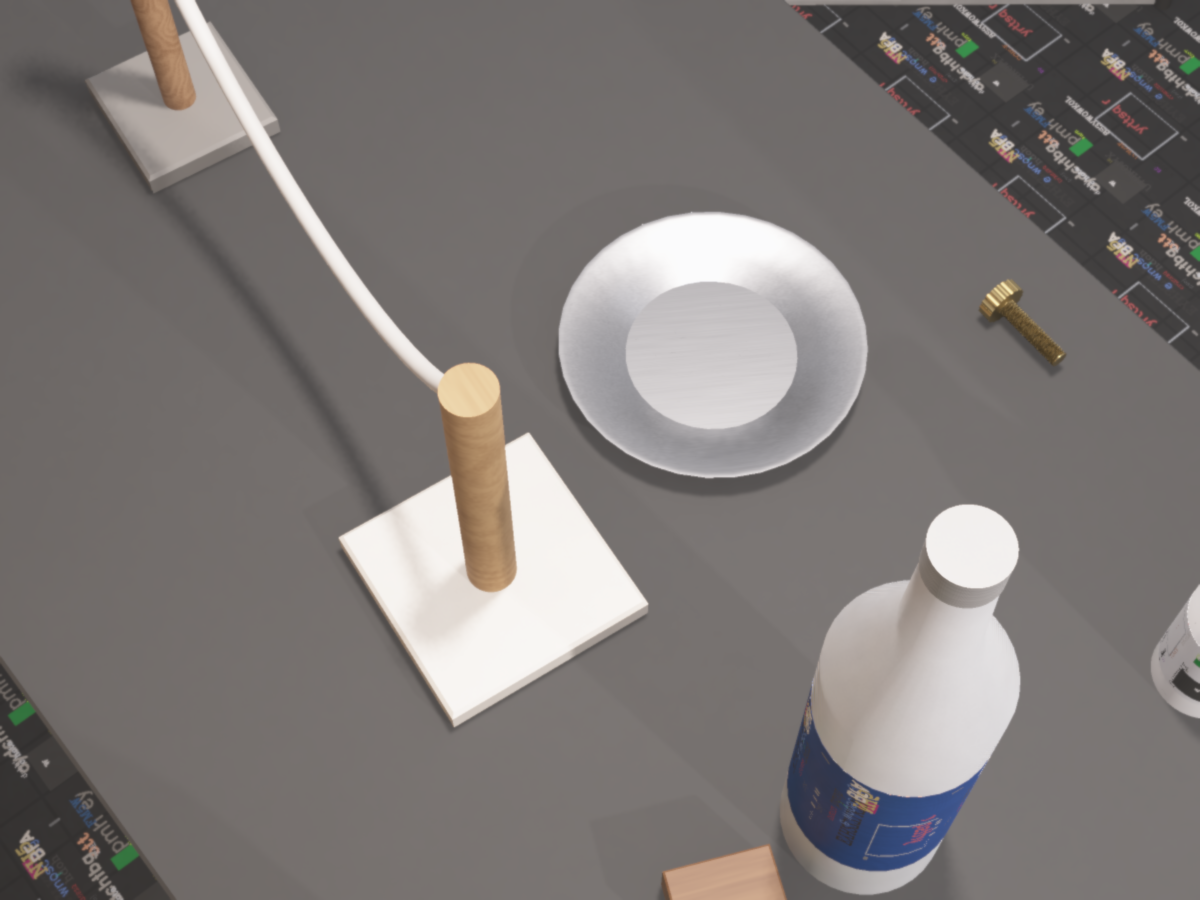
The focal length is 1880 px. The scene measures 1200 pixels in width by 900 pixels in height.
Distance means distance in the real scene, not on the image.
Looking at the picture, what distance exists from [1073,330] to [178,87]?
50.5 cm

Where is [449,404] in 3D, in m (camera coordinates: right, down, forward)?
(-0.061, -0.018, 0.763)

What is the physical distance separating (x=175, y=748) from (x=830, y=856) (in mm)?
314

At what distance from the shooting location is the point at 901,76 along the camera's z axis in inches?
82.77

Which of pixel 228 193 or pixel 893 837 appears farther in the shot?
pixel 228 193

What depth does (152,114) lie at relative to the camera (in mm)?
1054

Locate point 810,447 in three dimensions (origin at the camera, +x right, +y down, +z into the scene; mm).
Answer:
(106, -1, 953)

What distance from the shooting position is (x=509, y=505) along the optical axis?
0.855 m

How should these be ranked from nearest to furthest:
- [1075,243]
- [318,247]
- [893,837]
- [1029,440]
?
[893,837] → [318,247] → [1029,440] → [1075,243]

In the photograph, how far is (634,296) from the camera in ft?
3.303

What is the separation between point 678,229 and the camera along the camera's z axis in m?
1.016

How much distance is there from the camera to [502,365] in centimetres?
99.6

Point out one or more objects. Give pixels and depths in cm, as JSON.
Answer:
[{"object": "bottle", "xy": [904, 711], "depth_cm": 68.5}, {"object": "bolt", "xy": [1014, 314], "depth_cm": 99.2}]

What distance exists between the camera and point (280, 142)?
1.063 meters

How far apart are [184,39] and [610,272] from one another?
0.290m

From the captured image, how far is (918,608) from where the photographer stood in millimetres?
644

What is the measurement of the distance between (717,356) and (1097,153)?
119.5 cm

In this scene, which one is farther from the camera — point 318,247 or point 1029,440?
point 1029,440
